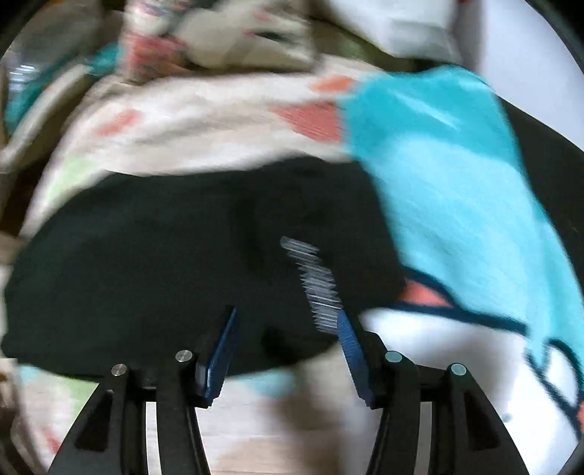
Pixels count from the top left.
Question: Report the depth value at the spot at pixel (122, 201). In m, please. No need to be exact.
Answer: about 0.18m

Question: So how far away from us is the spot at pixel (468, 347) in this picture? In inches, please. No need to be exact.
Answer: about 5in

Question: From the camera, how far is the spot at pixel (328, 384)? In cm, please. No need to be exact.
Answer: about 13cm

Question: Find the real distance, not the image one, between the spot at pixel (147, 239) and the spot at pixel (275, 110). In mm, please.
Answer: about 192mm

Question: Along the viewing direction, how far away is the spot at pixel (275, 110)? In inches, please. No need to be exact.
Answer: about 9in

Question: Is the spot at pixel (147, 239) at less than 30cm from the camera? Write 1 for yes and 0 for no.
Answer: 1

